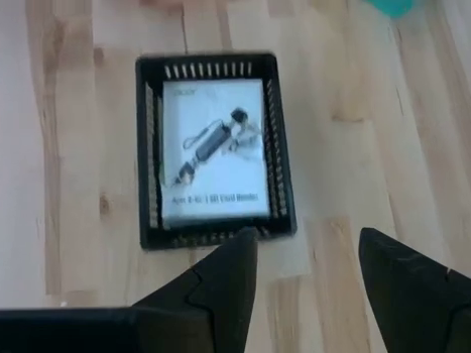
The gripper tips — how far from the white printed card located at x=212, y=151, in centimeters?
17 cm
